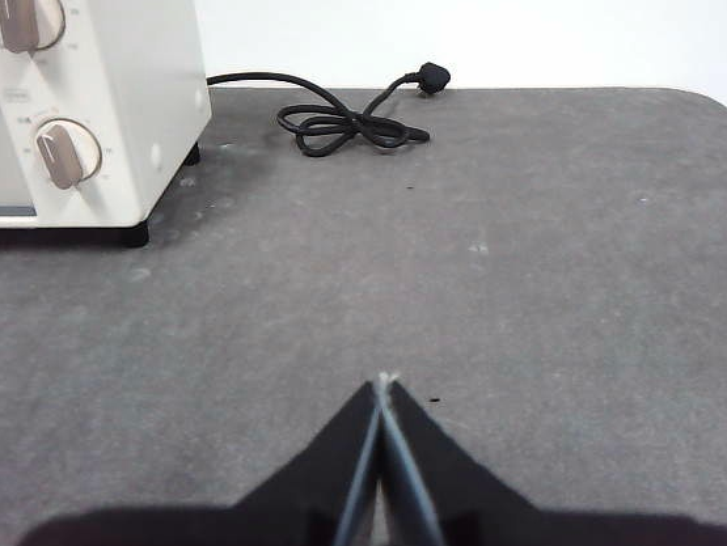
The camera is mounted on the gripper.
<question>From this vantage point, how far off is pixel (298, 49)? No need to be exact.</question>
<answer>Approximately 70 cm.</answer>
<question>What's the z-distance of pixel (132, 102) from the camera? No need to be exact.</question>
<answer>Approximately 36 cm.</answer>
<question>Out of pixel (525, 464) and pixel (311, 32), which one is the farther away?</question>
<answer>Pixel (311, 32).</answer>
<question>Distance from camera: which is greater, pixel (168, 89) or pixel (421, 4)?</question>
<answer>Pixel (421, 4).</answer>
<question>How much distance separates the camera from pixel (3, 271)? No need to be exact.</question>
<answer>Approximately 38 cm.</answer>
